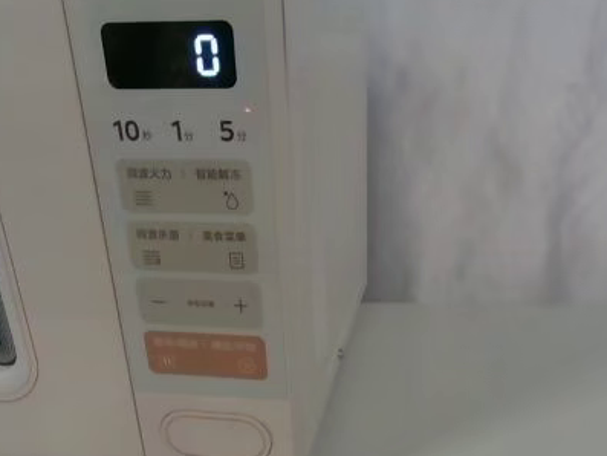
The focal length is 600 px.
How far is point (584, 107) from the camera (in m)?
0.550
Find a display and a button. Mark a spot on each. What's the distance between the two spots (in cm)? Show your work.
Display: at (147, 54), depth ~ 22.9 cm
Button: at (211, 436), depth ~ 30.0 cm
Difference across the image ~ 16.1 cm
Depth difference = 30.0 - 22.9 = 7.1 cm
Straight-line distance = sqrt(difference across the image**2 + depth difference**2) = sqrt(16.1**2 + 7.1**2) = 17.6 cm
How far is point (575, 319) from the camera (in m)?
0.523
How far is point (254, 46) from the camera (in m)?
0.224
